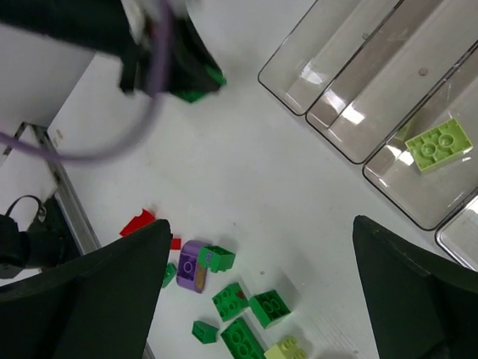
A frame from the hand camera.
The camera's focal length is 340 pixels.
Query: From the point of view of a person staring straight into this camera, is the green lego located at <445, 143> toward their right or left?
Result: left
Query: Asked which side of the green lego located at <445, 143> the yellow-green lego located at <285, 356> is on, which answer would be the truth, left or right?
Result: left
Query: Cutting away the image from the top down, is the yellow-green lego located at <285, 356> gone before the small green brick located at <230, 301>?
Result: no
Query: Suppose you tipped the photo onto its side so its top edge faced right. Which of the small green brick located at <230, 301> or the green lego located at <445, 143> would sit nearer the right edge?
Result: the green lego
